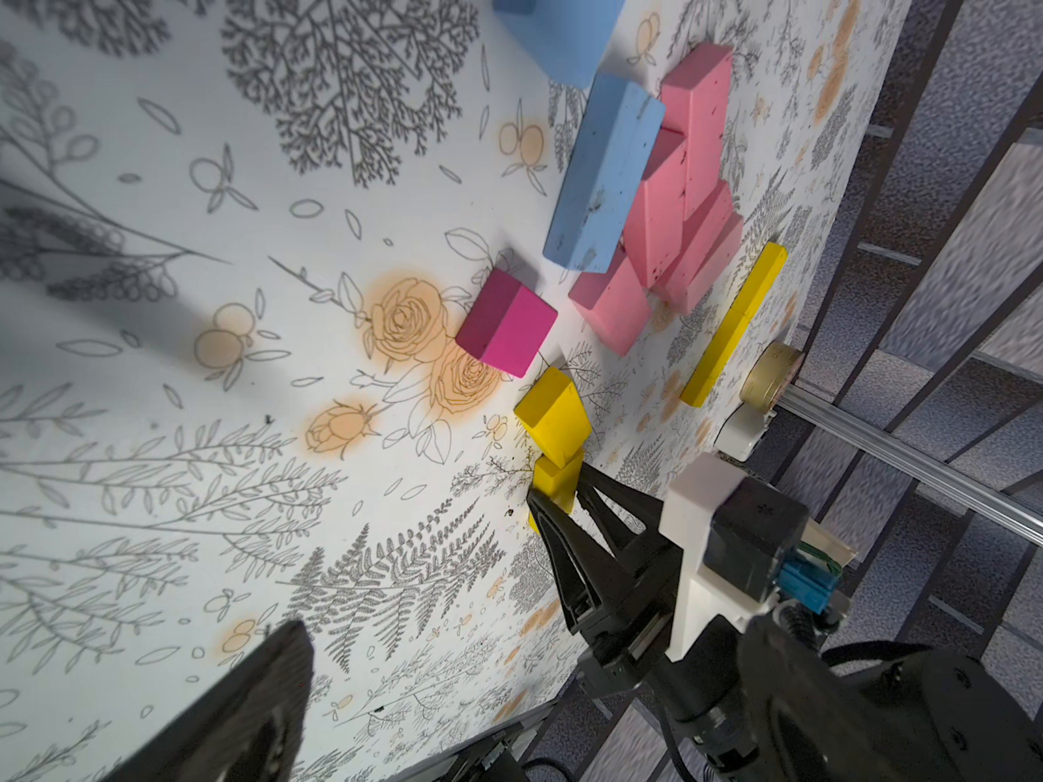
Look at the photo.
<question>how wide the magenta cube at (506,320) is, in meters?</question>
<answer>0.031</answer>
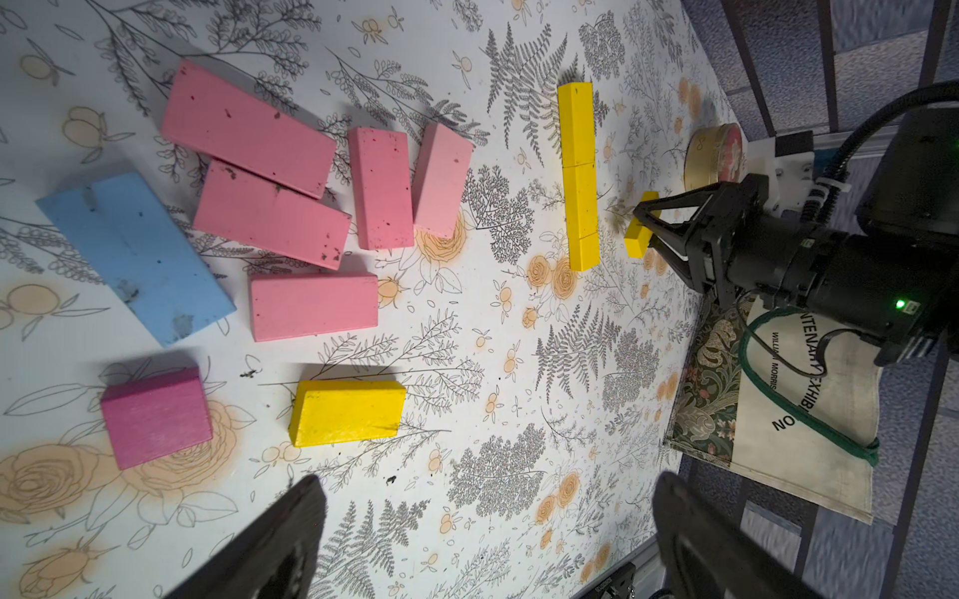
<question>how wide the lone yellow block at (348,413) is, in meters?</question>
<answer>0.033</answer>
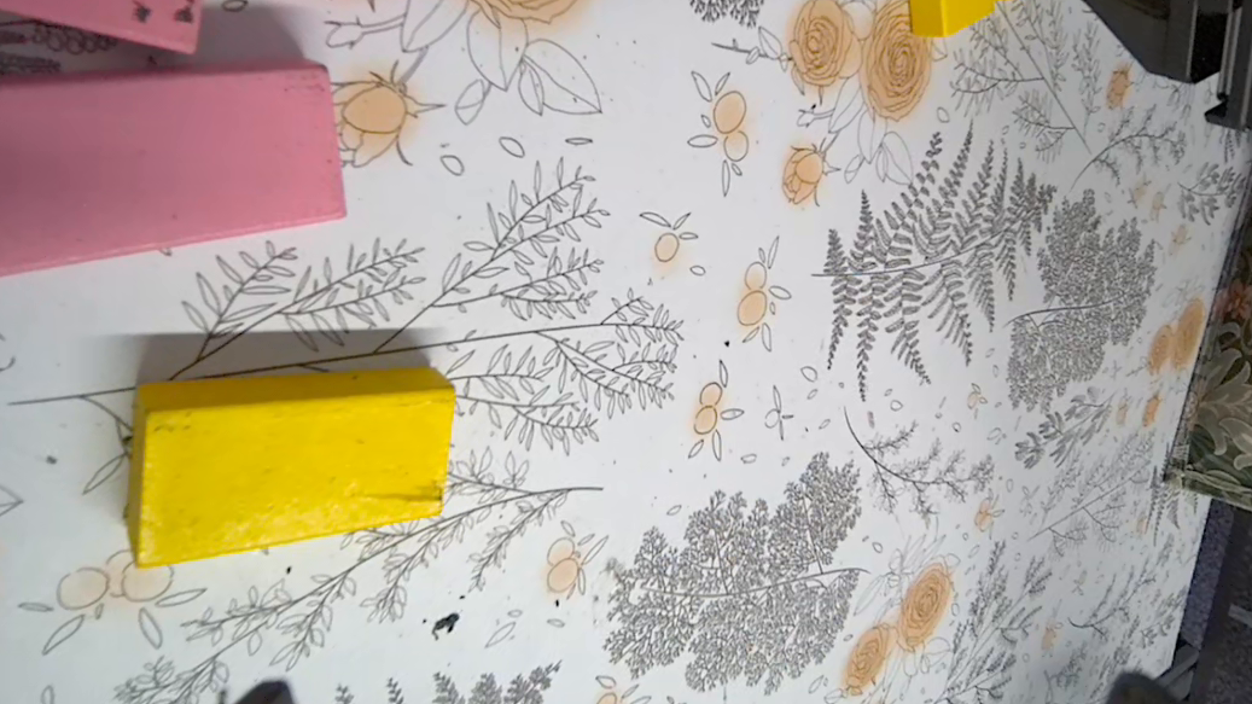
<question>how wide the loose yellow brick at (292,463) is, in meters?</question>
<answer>0.033</answer>
